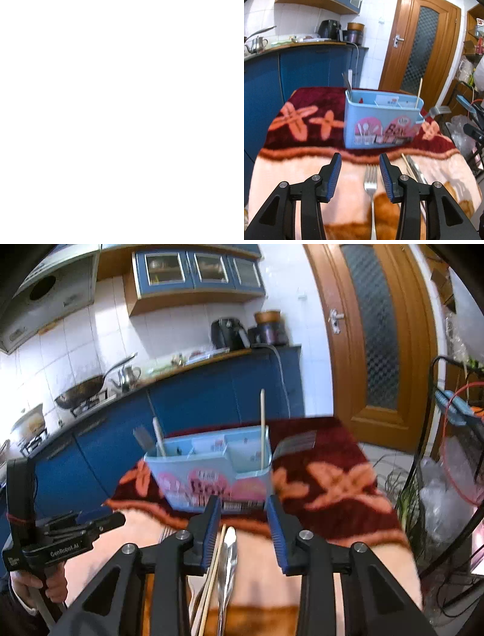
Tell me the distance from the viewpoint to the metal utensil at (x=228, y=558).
From the viewpoint of this photo, the metal utensil at (x=228, y=558) is 20.9cm away.
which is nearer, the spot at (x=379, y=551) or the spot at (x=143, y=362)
Comparing the spot at (x=379, y=551) with the spot at (x=143, y=362), the nearer to the camera is the spot at (x=379, y=551).
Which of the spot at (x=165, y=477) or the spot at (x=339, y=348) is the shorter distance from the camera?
Weighing the spot at (x=165, y=477) against the spot at (x=339, y=348) for camera distance, the nearer is the spot at (x=165, y=477).
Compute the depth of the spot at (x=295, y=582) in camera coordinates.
The spot at (x=295, y=582) sits 16.4cm from the camera.
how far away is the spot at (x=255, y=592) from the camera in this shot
The camera depth at the spot at (x=255, y=592) is 16.5cm.
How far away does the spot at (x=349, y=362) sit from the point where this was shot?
The depth of the spot at (x=349, y=362) is 103.9cm.
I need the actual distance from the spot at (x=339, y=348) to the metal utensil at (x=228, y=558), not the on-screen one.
The direct distance between the spot at (x=339, y=348) and the metal utensil at (x=228, y=558) works out to 138.4cm.
